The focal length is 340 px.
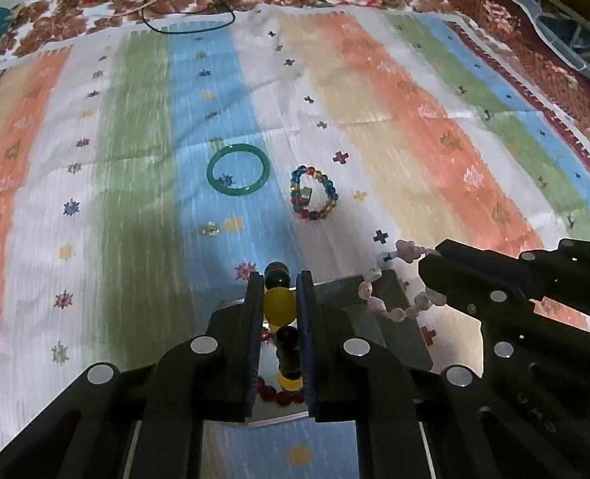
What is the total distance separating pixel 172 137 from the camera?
397 mm

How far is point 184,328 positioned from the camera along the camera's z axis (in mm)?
276

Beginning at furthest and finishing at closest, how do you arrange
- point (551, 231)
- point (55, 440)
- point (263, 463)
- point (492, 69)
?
point (492, 69), point (551, 231), point (263, 463), point (55, 440)

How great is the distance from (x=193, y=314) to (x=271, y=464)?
147 millimetres

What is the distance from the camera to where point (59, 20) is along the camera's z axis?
0.54 meters

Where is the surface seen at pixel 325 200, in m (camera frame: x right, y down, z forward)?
(0.033, -0.043, 0.365)

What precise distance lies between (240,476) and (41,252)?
0.30m

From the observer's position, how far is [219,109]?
42.9 cm

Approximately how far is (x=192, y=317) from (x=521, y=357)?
258 mm

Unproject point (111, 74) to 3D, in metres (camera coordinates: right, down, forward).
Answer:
(-0.313, -0.273, 0.457)

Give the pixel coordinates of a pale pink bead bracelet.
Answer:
(399, 284)

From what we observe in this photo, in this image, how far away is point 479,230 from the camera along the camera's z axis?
0.36 m

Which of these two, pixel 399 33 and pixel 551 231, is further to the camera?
pixel 399 33

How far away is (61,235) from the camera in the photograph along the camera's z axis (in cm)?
30.4

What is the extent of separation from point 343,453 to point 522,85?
82.8cm

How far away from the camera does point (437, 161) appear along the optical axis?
0.42 metres

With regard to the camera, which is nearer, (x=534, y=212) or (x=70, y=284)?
(x=70, y=284)

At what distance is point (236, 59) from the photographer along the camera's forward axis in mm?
499
